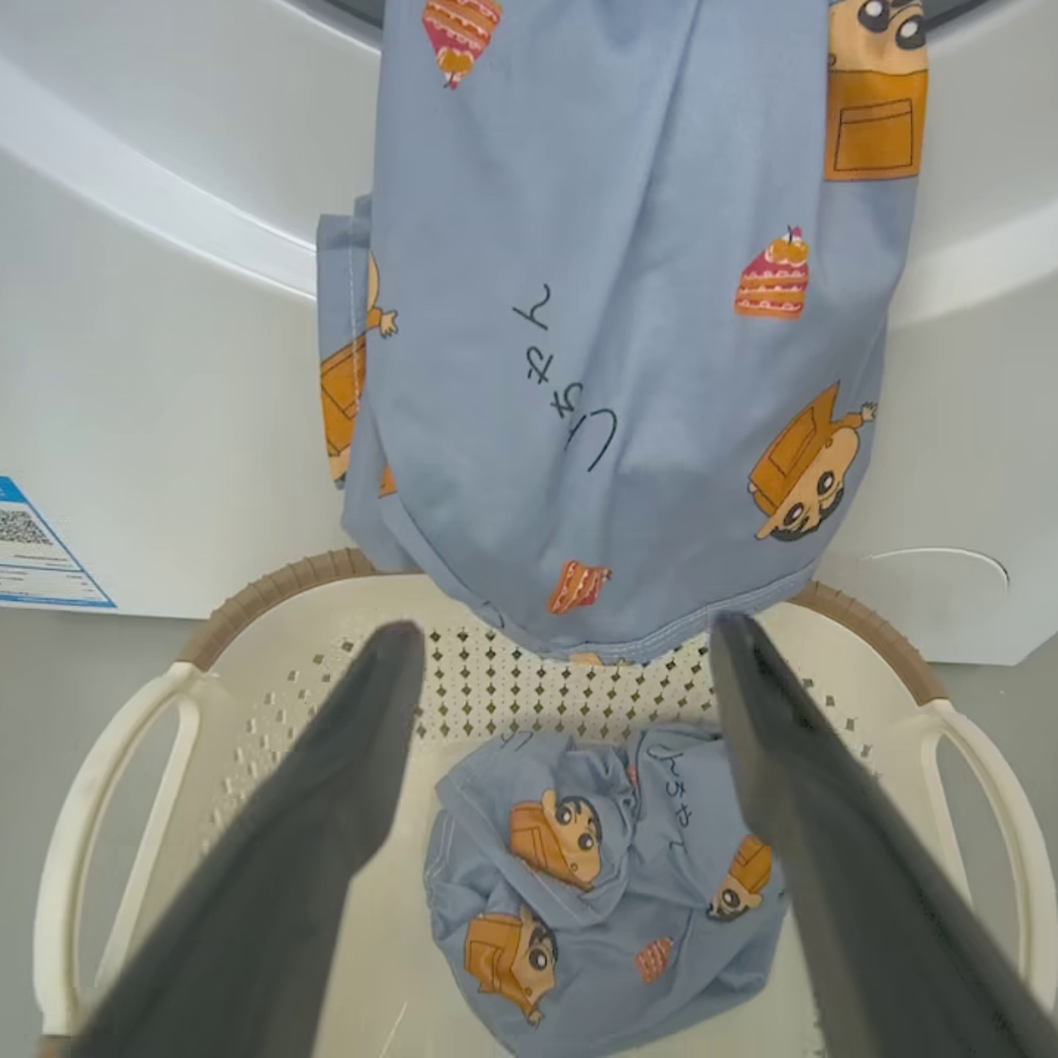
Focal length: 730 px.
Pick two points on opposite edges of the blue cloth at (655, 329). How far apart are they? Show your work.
Actual size ≈ 16.2 cm
Edges: (320, 329), (884, 329)
Size in the image = 884 - 320 = 564 px
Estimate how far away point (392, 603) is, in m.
0.306
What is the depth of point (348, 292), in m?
0.212
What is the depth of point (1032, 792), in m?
0.400
